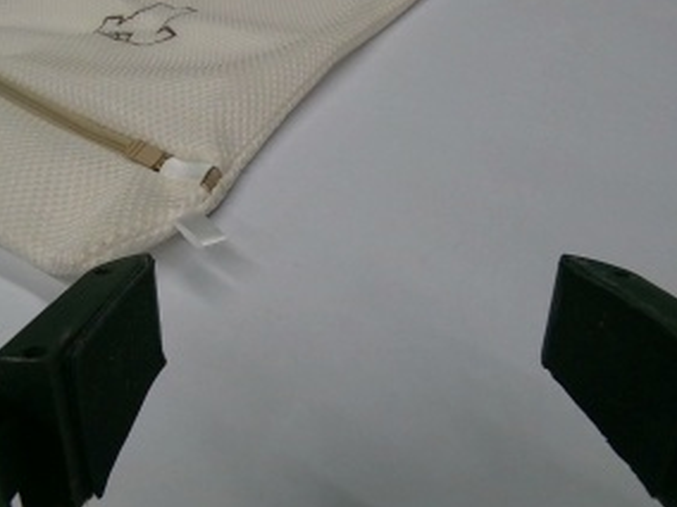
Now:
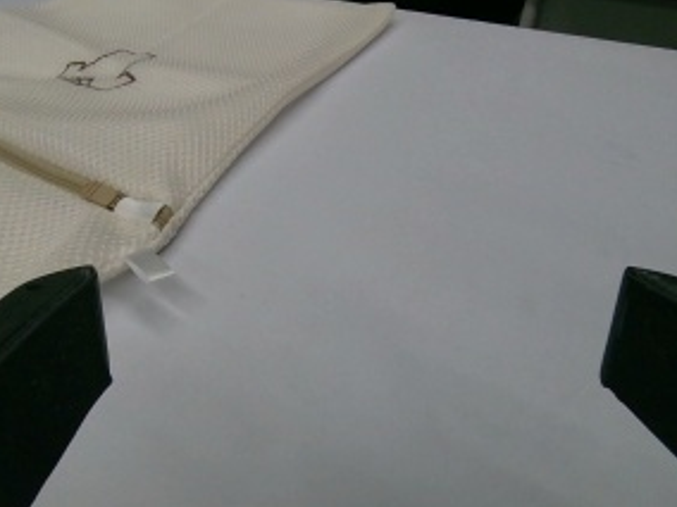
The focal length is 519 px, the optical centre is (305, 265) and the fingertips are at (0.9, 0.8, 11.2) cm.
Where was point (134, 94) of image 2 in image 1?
[175, 49]
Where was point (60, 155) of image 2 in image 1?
[103, 113]
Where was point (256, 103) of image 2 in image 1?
[305, 59]
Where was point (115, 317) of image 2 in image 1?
[166, 285]
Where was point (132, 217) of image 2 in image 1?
[179, 179]
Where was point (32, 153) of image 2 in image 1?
[73, 111]
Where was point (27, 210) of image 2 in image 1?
[70, 170]
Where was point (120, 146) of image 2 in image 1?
[164, 103]
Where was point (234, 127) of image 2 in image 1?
[283, 84]
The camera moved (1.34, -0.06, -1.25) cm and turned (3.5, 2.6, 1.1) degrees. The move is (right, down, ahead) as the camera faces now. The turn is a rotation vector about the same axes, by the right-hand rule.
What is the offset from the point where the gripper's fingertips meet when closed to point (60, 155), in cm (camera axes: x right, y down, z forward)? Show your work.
Match in image 1: (103, 113)
Lens distortion: small
Corrected for the turn = (103, 113) rotated by (-3.5, -2.6, -1.1) degrees = (76, 148)
Disparity in x = 76 - 60 = 16 px
Pixels from centre = 76 - 305 = -229 px
Depth = (focal length × move right - pixels from centre × move ahead) / disparity = (519 × 1.34 - (-229) × (-1.25)) / 16 = (695.46 - 286.25) / 16 = 409.21 / 16 = 25.6 cm
Right of the camera = (x - centre x) × depth / focal length = (60 - 305) × 25.6 / 519 = -12.1 cm
Down from the camera = (y - centre y) × depth / focal length = (155 - 265) × 25.6 / 519 = -5.4 cm
From the fingertips = (right, down, depth) - fingertips = (-12.1, -5.4, 25.6) - (0.9, 0.8, 11.2) = (-13.0, -6.2, 14.4) cm
Between the fingers? no
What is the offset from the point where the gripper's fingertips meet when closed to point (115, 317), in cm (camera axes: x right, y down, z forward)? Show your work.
Match in image 1: (166, 285)
Lens distortion: small
Corrected for the turn = (166, 285) rotated by (-3.5, -2.6, -1.1) degrees = (140, 320)
Disparity in x = 140 - 115 = 25 px
Pixels from centre = 140 - 305 = -165 px
Depth = (focal length × move right - pixels from centre × move ahead) / disparity = (519 × 1.34 - (-165) × (-1.25)) / 25 = (695.46 - 206.25) / 25 = 489.21 / 25 = 19.6 cm
Right of the camera = (x - centre x) × depth / focal length = (115 - 305) × 19.6 / 519 = -7.2 cm
Down from the camera = (y - centre y) × depth / focal length = (317 - 265) × 19.6 / 519 = 2.0 cm
From the fingertips = (right, down, depth) - fingertips = (-7.2, 2.0, 19.6) - (0.9, 0.8, 11.2) = (-8.1, 1.2, 8.4) cm
Between the fingers? no
